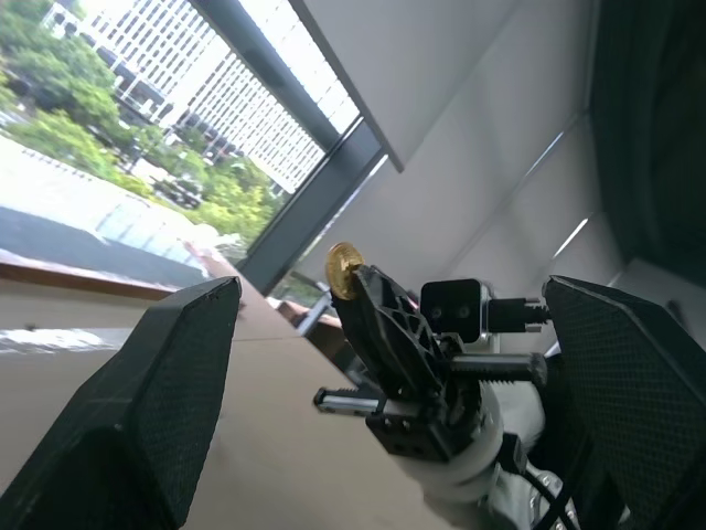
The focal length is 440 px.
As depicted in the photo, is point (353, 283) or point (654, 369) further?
point (353, 283)

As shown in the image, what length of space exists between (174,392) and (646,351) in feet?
0.245

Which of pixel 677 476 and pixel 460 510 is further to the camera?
pixel 460 510

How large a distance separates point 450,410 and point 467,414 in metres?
0.012

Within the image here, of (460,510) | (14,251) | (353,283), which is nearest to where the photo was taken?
(353,283)

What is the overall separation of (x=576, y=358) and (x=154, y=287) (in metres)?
0.495

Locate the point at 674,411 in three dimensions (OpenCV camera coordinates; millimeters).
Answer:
(46, 21, 61)

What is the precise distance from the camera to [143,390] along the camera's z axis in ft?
0.195

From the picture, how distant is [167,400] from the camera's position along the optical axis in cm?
6.5

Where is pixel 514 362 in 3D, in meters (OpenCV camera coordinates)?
(0.073, 0.044, 0.194)

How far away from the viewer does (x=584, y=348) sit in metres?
0.085

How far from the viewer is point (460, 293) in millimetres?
227

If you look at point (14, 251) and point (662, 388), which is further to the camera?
point (14, 251)

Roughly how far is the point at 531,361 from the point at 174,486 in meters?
0.163

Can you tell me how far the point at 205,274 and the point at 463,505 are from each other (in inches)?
20.72

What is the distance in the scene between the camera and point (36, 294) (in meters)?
0.352

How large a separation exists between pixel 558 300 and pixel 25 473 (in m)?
0.098

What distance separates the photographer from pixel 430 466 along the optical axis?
20.7 cm

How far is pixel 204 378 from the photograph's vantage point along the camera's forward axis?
8.1cm

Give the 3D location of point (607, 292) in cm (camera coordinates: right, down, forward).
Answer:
(4.8, 0.5, 8.1)

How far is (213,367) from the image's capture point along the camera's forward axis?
0.285ft

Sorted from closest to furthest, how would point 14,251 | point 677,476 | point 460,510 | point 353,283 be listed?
1. point 677,476
2. point 353,283
3. point 460,510
4. point 14,251

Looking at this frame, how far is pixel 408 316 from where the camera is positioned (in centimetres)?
17.9
